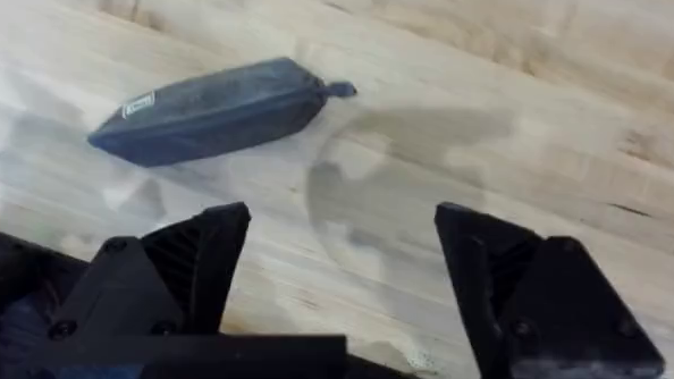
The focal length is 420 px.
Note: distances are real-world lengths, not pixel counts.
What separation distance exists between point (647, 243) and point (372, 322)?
1.077 feet

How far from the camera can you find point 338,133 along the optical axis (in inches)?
18.62

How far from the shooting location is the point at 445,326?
496mm

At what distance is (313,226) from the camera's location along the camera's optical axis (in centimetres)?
48.9

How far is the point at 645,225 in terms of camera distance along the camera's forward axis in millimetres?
469

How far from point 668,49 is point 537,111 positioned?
15.2 cm

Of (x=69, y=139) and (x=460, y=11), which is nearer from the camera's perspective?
(x=460, y=11)

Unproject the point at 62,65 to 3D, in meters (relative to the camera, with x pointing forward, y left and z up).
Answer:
(0.477, 0.315, 0.143)

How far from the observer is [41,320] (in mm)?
509

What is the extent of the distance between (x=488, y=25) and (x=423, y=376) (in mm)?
414

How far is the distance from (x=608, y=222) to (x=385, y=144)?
0.886 ft

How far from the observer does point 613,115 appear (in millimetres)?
456

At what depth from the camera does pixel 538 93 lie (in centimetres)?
45.6

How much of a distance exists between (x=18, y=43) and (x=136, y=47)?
138mm

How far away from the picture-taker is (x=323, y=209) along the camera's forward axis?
486 mm

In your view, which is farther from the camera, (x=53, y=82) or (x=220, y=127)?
(x=53, y=82)

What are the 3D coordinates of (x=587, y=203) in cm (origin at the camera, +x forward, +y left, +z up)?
(46.9, -28.4, -1.6)

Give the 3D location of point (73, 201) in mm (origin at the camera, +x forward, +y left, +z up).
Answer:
(498, 316, -14)

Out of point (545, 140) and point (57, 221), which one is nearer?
point (545, 140)

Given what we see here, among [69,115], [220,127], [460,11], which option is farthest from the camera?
[69,115]

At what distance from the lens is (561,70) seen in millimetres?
452

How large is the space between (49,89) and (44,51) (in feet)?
0.139

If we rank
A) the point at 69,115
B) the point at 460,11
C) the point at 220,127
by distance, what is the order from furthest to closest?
the point at 69,115, the point at 460,11, the point at 220,127
